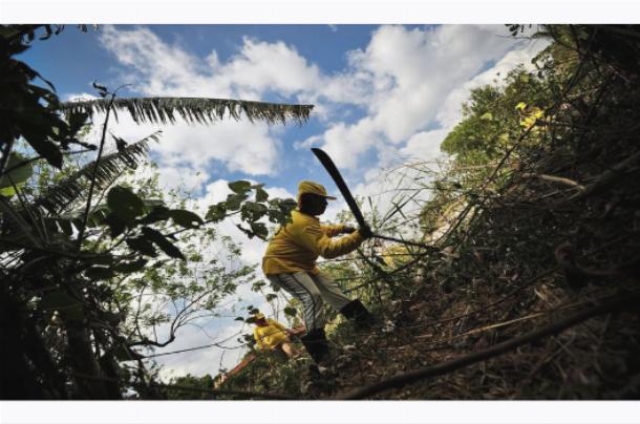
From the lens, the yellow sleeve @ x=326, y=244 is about 261 centimetres away.
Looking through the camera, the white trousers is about 264 centimetres away.
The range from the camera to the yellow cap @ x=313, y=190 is 293 centimetres.
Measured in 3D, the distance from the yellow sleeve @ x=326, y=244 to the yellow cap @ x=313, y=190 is 51 centimetres.
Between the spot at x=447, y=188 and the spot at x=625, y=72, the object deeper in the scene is the spot at x=447, y=188.
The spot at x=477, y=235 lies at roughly 181 centimetres from the camera.
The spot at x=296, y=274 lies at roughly 275 centimetres from the camera.
